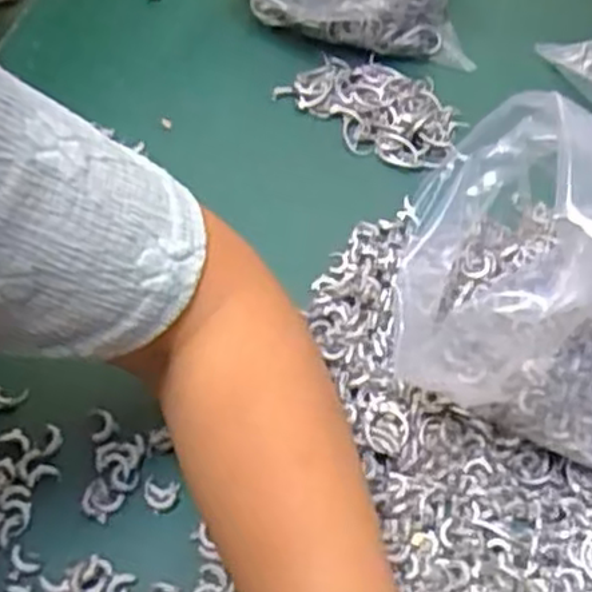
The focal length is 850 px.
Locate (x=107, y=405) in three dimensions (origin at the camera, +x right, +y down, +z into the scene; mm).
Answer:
(-89, 51, 417)

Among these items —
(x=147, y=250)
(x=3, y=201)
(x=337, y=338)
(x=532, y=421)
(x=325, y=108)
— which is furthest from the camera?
(x=325, y=108)

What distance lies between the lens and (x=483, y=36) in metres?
0.631

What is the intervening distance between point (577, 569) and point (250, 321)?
0.583ft

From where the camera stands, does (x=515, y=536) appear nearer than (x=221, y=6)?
Yes

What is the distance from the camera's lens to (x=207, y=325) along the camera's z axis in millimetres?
324

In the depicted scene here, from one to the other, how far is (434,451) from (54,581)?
172 mm

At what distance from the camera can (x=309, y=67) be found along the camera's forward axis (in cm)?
54.4

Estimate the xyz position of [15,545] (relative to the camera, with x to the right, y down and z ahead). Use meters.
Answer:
(-0.117, 0.104, 0.379)

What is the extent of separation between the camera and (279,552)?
0.309 meters

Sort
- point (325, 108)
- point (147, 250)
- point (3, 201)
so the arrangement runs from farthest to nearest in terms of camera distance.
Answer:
point (325, 108) > point (147, 250) > point (3, 201)

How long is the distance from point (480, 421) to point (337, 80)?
0.242 metres

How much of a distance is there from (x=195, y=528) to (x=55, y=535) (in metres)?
0.059

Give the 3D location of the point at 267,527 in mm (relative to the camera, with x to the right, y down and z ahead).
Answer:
(-9, 81, 311)

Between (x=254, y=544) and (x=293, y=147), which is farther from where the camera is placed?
(x=293, y=147)

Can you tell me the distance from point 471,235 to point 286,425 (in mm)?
195

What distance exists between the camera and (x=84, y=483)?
396 millimetres

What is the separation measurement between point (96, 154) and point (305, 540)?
0.505ft

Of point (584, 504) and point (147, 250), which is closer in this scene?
point (147, 250)

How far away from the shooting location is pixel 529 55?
22.46 inches

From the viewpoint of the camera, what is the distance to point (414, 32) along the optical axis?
1.790 feet

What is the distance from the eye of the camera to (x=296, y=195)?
0.543 meters

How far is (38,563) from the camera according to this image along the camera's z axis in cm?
37.6
